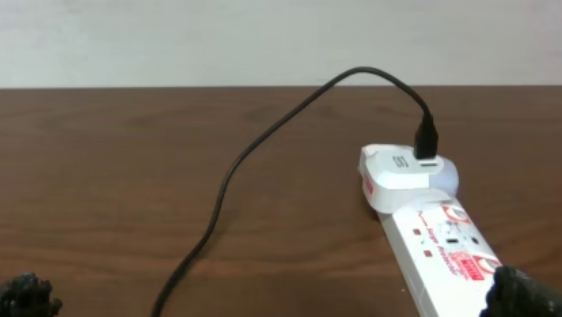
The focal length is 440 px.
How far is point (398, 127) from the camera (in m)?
0.50
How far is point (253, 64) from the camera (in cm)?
60.1
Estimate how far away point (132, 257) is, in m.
0.34
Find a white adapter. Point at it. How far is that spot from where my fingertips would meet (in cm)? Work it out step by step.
Where the fingertips would meet: at (256, 314), depth ≈ 9.5 cm
White adapter: at (444, 255), depth ≈ 30.3 cm
Ahead = object depth - fingertip depth = 30.3 - 9.5 = 20.8 cm
Right of the fingertips ≈ 12.9 cm
Down from the fingertips ≈ 3.6 cm
Straight-line distance = √(ahead² + right² + down²) = √(20.8² + 12.9² + 3.6²) = 24.7 cm
